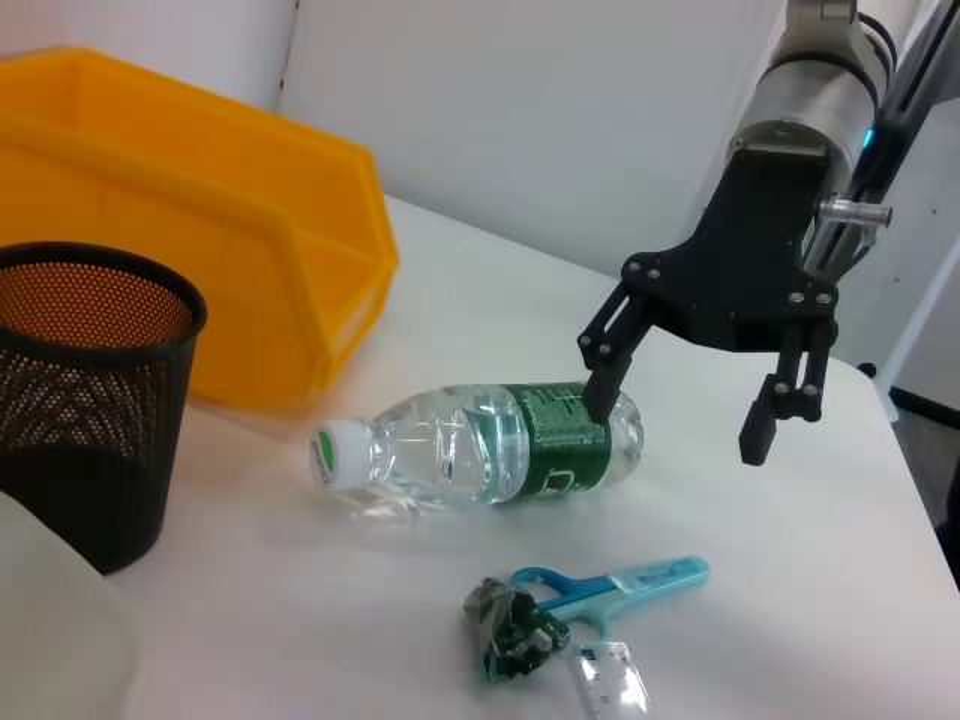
Find the true width of the bottle. (Unit: mm) 59mm
Estimate depth: the bottle. (Unit: mm) 432mm
